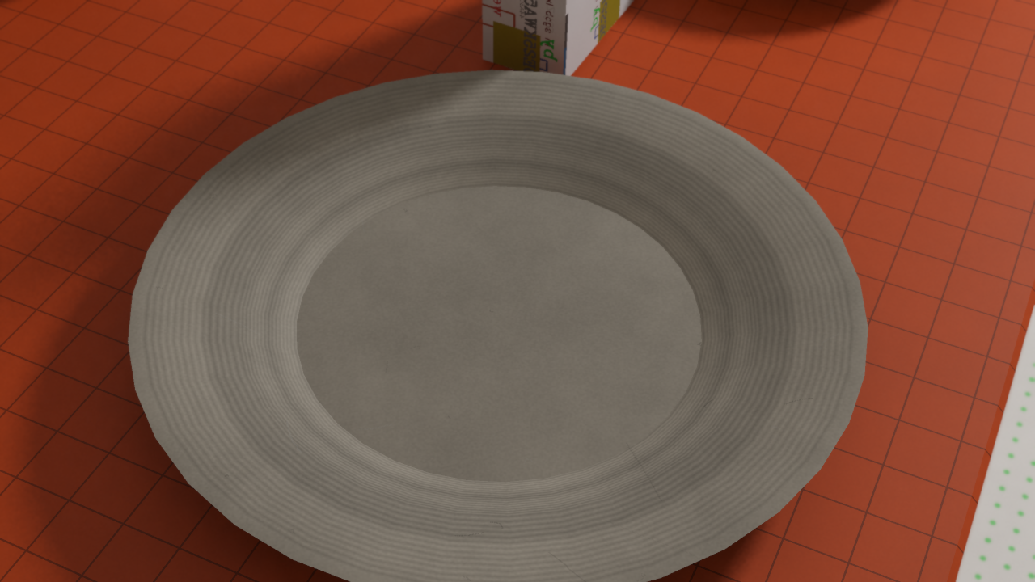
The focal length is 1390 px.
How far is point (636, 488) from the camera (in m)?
0.315
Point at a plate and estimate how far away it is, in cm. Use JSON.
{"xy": [498, 333], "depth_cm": 35.7}
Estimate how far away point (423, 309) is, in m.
0.363
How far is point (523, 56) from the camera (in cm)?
43.6
